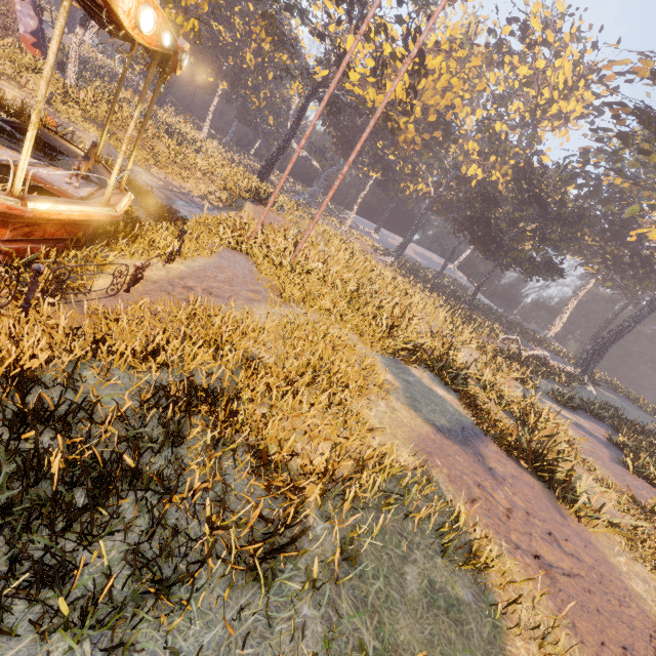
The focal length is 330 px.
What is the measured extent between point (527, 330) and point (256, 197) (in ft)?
143

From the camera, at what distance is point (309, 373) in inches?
223

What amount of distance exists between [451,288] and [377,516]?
174 ft

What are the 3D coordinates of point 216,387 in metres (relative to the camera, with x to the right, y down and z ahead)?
(-1.60, 0.86, 4.71)

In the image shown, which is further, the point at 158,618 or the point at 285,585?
the point at 285,585

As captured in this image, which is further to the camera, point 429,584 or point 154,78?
point 154,78

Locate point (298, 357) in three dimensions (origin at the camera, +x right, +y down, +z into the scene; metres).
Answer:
(-0.60, 0.60, 6.79)

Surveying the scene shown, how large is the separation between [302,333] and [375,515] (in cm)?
421

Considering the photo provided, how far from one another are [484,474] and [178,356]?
660cm

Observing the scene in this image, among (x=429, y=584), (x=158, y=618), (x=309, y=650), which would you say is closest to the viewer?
(x=158, y=618)

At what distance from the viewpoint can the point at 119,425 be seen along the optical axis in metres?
3.98

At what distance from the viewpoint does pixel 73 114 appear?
21.2 meters

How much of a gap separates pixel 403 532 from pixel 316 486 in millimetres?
1275

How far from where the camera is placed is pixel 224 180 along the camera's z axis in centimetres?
2489

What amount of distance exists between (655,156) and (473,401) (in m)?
29.3

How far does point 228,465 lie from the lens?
3922mm

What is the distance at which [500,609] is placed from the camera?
13.2ft

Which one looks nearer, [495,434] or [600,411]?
[495,434]

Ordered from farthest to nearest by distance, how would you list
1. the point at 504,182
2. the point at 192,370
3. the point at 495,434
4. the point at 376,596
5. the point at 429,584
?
the point at 504,182
the point at 495,434
the point at 192,370
the point at 429,584
the point at 376,596

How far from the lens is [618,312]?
43188 mm

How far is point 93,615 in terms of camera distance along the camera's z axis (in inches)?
92.7

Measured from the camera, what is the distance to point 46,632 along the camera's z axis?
7.07 feet

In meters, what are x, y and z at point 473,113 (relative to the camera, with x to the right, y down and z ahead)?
(19.35, -28.64, 43.75)
